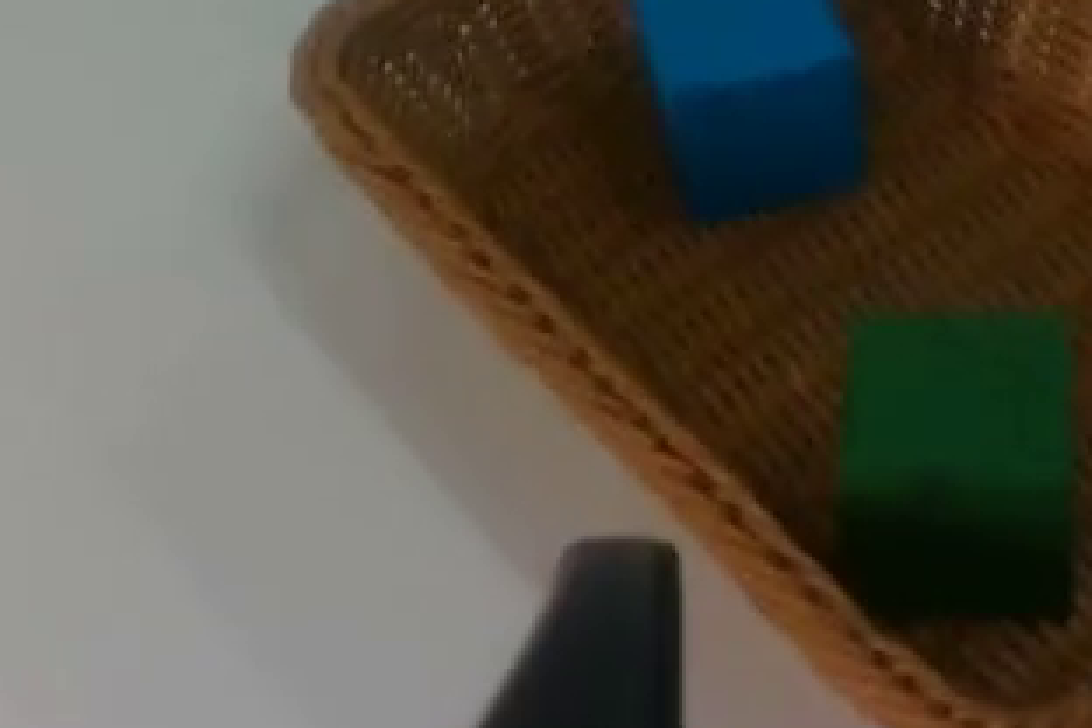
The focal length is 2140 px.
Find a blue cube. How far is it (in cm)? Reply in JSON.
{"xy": [750, 50], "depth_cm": 54.6}
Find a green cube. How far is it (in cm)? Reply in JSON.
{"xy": [960, 463], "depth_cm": 44.7}
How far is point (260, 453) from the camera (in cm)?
54.6
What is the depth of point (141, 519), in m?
0.536
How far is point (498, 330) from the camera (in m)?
0.491
